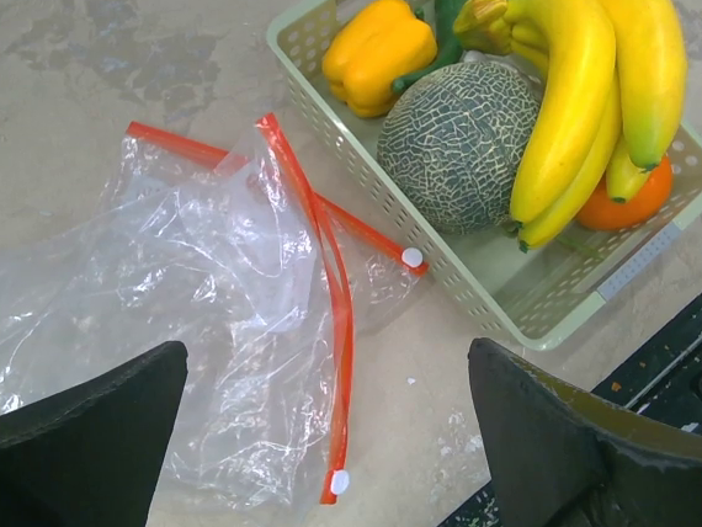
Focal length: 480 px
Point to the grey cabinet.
I can't spot any grey cabinet.
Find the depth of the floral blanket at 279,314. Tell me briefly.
I don't see a floral blanket.
